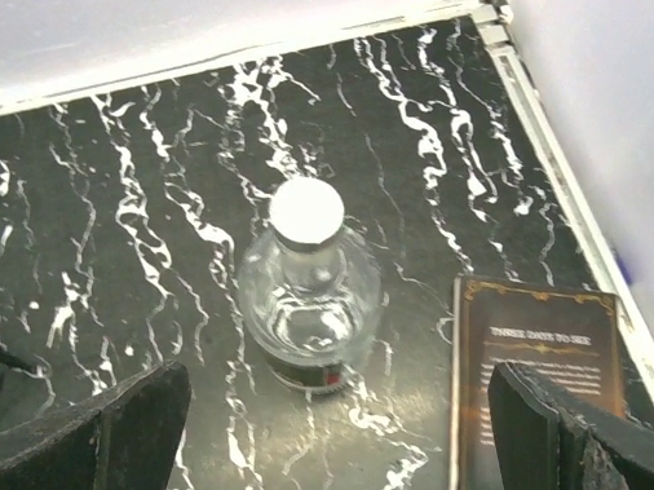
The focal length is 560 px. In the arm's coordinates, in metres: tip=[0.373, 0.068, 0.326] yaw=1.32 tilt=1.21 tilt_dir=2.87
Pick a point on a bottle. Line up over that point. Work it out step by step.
Bottle: pixel (309, 269)
Spot straight below the gripper: (339, 461)
Offset right in the image: about -0.015 m
Offset up in the image: about 0.078 m
Image right, in the arm's axes = (cos(yaw), sin(yaw)) = (cos(1.32), sin(1.32)) = (0.248, 0.969)
Image up, in the arm's axes = (-sin(yaw), cos(yaw)) = (-0.969, 0.248)
Move = offset right * image right + offset up * image up = -0.015 * (0.248, 0.969) + 0.078 * (-0.969, 0.248) = (-0.079, 0.005) m
New position = tip + move = (0.373, 0.068) + (-0.079, 0.005) = (0.294, 0.073) m
Distance to move = sqrt((-0.079)^2 + 0.005^2) = 0.079 m
Already lined up (within 0.02 m)? 0.079 >= 0.02, so no
